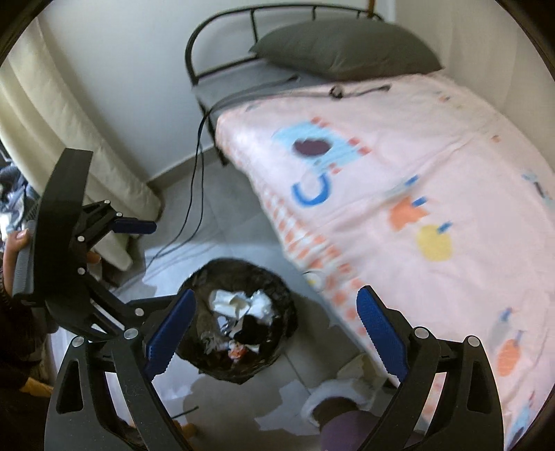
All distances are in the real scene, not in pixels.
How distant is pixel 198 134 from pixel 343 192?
0.360 metres

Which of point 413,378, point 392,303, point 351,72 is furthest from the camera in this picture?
point 351,72

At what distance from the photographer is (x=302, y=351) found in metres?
0.471

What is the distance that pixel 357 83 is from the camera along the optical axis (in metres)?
0.372

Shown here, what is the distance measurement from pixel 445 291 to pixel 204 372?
38.9cm

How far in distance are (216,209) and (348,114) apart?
1.797ft

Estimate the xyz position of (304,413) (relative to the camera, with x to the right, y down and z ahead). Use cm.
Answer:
(7.3, 42.3, 36.0)

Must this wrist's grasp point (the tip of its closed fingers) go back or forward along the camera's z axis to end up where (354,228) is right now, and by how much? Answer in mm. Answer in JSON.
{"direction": "forward", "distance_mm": 63}

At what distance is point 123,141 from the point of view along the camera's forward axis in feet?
1.915

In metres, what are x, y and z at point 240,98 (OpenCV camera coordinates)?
(-0.066, -0.275, 0.379)

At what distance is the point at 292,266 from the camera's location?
1.934ft

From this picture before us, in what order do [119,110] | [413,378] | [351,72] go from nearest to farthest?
[413,378]
[351,72]
[119,110]

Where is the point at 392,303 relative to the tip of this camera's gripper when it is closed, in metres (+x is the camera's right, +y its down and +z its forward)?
(0.101, 0.025, 0.026)

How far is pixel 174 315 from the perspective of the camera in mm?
85

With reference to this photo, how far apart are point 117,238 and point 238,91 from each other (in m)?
0.618

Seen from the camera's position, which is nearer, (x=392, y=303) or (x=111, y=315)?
(x=111, y=315)

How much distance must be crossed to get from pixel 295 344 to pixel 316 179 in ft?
1.386

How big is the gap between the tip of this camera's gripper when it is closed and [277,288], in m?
0.249

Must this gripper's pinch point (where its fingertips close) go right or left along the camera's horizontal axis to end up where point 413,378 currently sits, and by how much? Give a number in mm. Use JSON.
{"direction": "right", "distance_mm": 44}

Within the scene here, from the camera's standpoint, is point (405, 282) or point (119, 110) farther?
point (119, 110)

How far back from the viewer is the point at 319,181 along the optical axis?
0.232 m

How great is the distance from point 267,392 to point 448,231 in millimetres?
515

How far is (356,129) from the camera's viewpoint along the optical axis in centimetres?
28.1

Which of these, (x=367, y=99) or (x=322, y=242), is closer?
(x=322, y=242)

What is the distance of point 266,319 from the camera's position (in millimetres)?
445

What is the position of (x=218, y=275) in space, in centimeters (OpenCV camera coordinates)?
(-12.2, 9.9, 46.5)

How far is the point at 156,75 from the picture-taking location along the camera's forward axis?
46.9 centimetres
